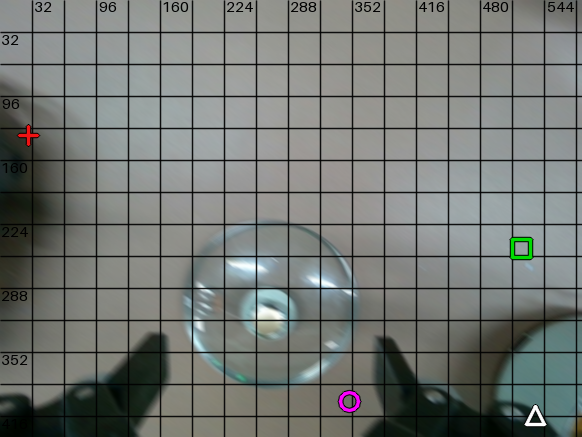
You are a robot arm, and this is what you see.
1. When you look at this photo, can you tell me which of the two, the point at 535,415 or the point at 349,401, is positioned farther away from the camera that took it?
point at 349,401
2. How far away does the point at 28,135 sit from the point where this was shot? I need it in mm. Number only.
467
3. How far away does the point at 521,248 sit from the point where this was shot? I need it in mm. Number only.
499
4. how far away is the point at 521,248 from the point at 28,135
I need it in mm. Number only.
698
